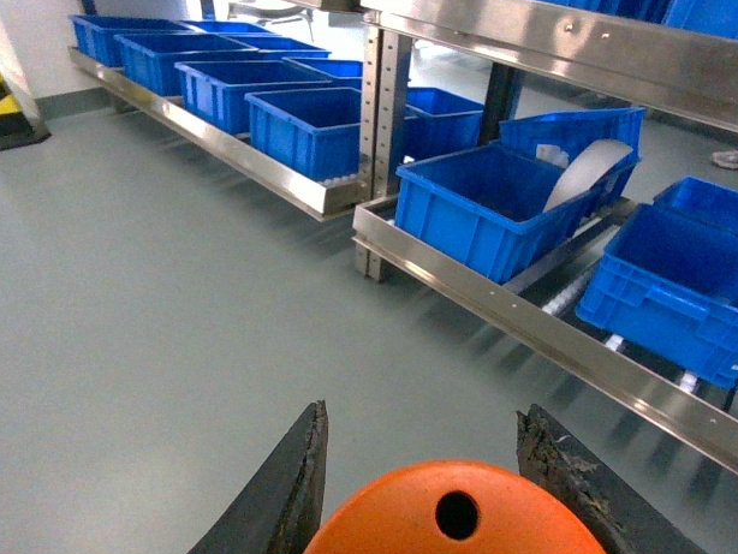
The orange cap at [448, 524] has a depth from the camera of 2.6 in.
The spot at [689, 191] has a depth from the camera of 62.2 in.
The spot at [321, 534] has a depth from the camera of 2.6 in.
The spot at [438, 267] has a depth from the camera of 46.3 in.
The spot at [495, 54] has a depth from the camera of 33.7 in.
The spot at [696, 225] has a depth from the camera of 47.5 in.
